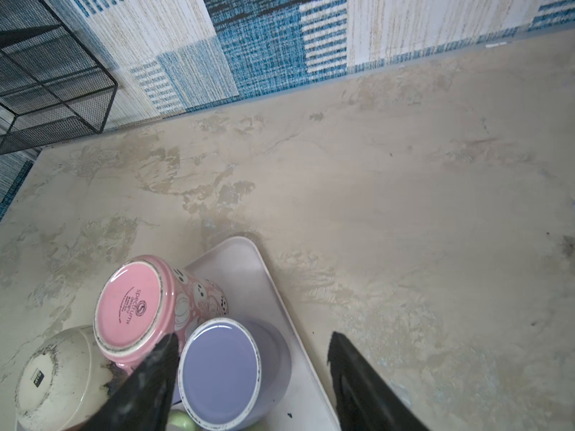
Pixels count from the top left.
What's the vertical misalignment between the gripper heading and the purple mug located at (219, 372), seen in the wrist cam, in cm? Format: JSON Positive means up.
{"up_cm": -10.9}
what's the forward distance to the purple mug located at (219, 372) from the fingertips along the approach axis
I need it in cm. Format: JSON
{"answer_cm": 5.9}
Can you confirm the purple mug located at (219, 372) lies to the right of the end effector? Format: JSON
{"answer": false}
